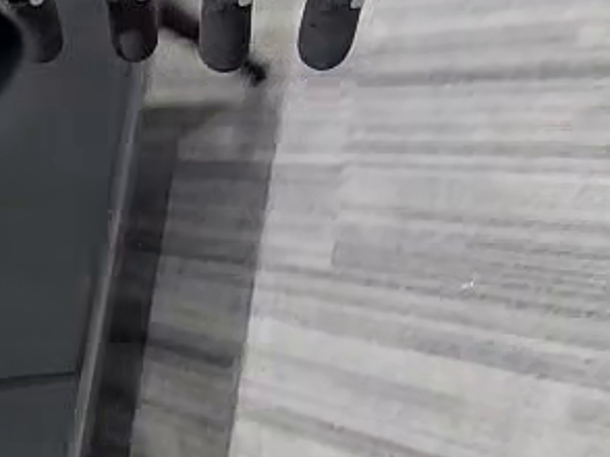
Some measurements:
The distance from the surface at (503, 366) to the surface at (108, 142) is 16 inches.
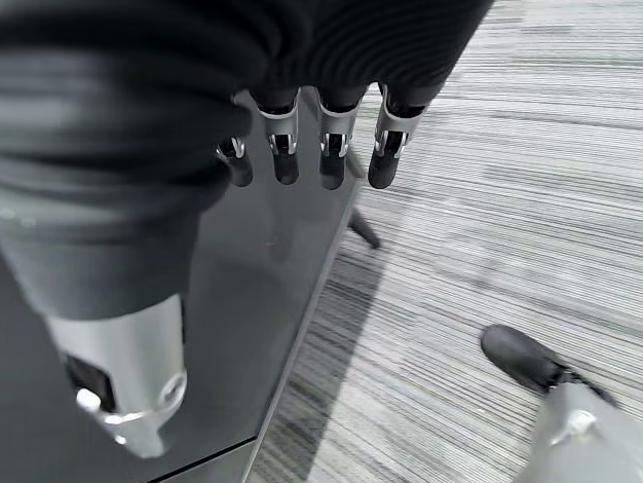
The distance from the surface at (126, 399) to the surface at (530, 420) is 23 inches.
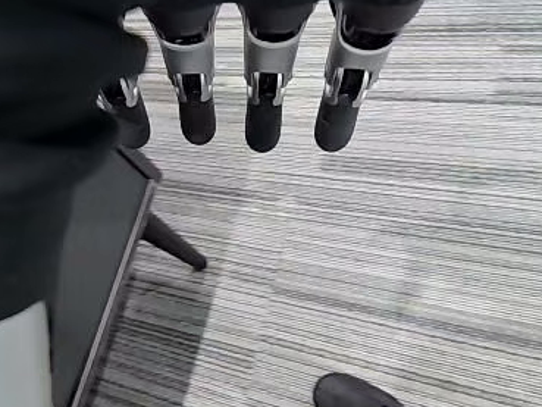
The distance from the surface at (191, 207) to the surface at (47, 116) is 27 inches.
